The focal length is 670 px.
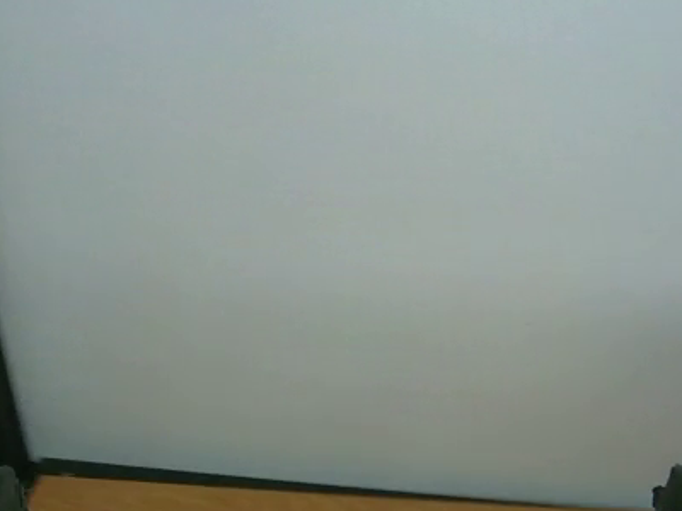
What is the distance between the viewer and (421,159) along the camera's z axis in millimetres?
485

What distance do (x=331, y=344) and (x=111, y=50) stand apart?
28.8cm

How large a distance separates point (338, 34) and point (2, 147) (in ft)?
0.881

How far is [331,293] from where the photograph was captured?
545 millimetres

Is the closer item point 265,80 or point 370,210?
point 265,80

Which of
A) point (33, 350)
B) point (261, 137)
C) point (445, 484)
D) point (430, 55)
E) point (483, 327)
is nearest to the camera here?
point (430, 55)

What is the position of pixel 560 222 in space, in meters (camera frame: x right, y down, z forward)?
(0.164, -0.025, 0.502)

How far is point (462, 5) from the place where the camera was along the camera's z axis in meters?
0.432

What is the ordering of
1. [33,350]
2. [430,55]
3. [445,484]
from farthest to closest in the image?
[445,484], [33,350], [430,55]

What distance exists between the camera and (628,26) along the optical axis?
432 millimetres

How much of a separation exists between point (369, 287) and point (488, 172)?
5.18 inches

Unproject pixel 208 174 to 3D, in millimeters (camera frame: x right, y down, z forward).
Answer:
(-99, -61, 500)

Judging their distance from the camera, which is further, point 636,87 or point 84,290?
point 84,290

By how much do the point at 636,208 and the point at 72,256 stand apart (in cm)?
44.3

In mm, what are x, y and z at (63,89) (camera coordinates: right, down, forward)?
(-199, -119, 475)

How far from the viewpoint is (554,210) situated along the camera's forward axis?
19.60 inches

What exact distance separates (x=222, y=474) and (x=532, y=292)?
349 millimetres

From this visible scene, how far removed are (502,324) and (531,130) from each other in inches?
6.52

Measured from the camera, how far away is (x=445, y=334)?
55.9 cm

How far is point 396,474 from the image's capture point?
0.639m

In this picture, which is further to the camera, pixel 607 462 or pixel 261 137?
pixel 607 462

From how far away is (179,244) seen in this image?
1.743ft

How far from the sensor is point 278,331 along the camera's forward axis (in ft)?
1.860
